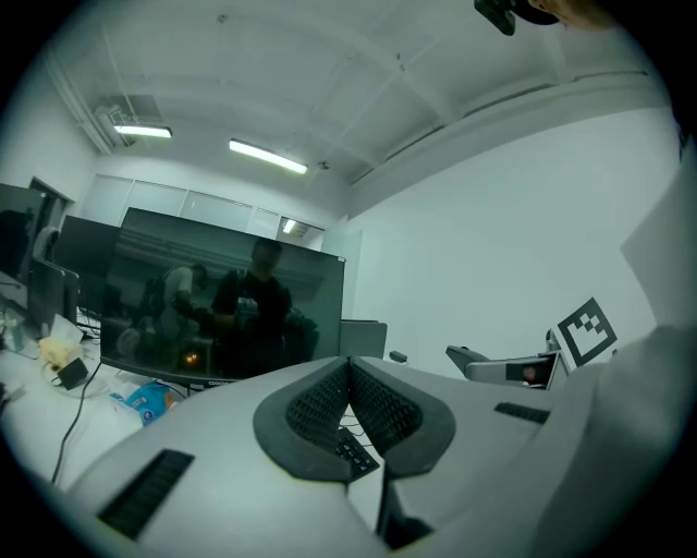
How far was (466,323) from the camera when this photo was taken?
126.0cm

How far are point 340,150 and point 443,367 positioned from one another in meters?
4.165

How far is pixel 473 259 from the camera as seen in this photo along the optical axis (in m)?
1.301

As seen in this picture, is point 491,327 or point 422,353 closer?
point 491,327

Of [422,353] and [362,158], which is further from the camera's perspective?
[362,158]

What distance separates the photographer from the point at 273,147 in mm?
2813

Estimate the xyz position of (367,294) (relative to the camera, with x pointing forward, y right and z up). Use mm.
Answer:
(2369, 276, -241)

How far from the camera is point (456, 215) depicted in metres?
1.476

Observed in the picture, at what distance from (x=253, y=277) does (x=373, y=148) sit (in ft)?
12.389

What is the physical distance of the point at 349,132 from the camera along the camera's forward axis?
2.518 metres

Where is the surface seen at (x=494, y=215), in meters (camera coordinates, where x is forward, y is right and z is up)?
(1.153, 1.337, 0.577)

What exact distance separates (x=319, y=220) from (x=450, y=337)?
3.294 meters

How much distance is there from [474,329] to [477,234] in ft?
2.849

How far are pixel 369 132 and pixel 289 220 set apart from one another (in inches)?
93.28

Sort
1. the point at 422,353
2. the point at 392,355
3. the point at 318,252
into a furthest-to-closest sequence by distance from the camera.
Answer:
the point at 422,353, the point at 392,355, the point at 318,252

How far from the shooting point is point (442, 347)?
4.540 ft

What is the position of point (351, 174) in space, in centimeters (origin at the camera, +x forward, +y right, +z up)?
(387.4, 6.9, 269.8)

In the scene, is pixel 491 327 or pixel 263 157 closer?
pixel 491 327

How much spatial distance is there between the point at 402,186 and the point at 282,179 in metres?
2.468

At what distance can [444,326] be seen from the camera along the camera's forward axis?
4.651ft

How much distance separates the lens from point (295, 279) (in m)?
0.433

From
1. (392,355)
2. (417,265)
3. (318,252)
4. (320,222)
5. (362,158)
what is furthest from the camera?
(320,222)

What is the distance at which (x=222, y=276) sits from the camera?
0.335 m
